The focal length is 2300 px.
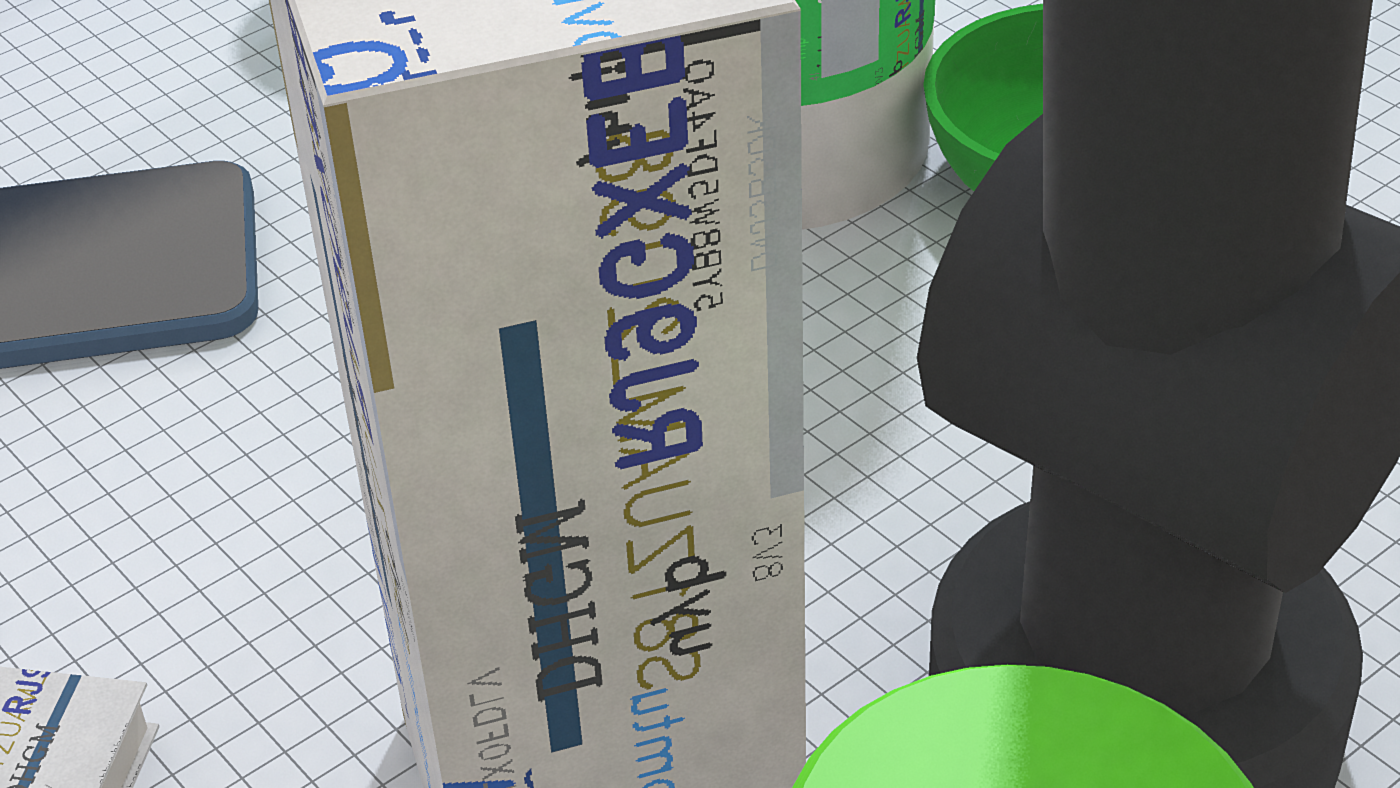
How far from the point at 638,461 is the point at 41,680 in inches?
7.17

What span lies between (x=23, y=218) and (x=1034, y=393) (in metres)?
0.329

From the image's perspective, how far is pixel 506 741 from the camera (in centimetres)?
40.2

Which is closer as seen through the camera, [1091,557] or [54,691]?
[1091,557]

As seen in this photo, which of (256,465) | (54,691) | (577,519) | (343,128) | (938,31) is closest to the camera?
(343,128)

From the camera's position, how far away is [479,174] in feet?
1.057

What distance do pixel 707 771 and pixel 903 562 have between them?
0.113m

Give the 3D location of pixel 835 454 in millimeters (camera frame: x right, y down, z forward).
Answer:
(32, 14, 550)

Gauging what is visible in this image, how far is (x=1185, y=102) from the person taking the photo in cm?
34.0

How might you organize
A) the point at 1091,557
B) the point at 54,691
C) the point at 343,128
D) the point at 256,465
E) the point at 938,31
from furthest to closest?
the point at 938,31
the point at 256,465
the point at 54,691
the point at 1091,557
the point at 343,128

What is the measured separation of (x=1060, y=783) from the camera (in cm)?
32.4

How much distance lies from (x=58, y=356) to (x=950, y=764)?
329mm

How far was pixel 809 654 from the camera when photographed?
0.503m

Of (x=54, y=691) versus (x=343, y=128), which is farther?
(x=54, y=691)

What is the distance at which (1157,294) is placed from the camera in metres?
0.371

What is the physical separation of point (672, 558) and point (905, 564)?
0.147 m

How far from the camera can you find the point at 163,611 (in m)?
0.519

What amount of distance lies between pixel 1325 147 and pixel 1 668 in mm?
296

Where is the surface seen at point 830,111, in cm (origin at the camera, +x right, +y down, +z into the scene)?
(3.4, -7.3, 59.1)

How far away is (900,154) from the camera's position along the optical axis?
24.30 inches

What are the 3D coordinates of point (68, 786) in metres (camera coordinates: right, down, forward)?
(-0.128, 0.079, 0.464)

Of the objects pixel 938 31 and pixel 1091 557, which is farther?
pixel 938 31

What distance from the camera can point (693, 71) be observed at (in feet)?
1.057
